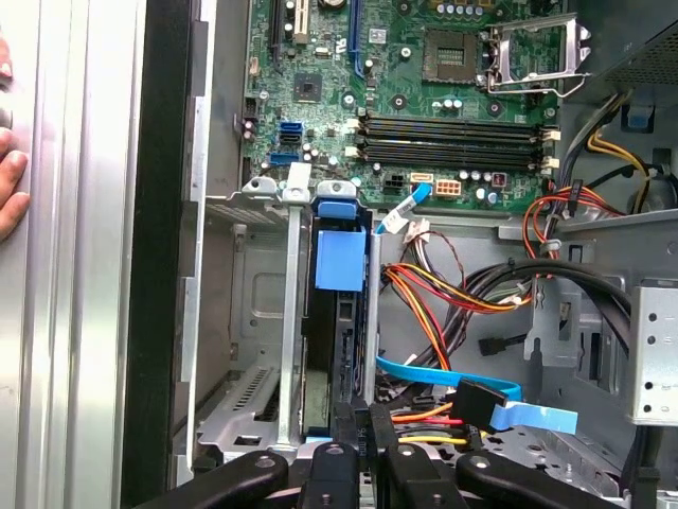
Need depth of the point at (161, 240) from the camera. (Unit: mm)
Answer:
170 mm
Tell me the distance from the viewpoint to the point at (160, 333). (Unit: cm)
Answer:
17.1 cm
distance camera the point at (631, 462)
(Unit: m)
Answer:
0.200 m
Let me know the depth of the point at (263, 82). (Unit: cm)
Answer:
32.7 cm
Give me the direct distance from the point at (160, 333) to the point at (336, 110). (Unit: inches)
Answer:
8.9 in
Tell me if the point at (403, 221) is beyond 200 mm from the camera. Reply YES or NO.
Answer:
YES
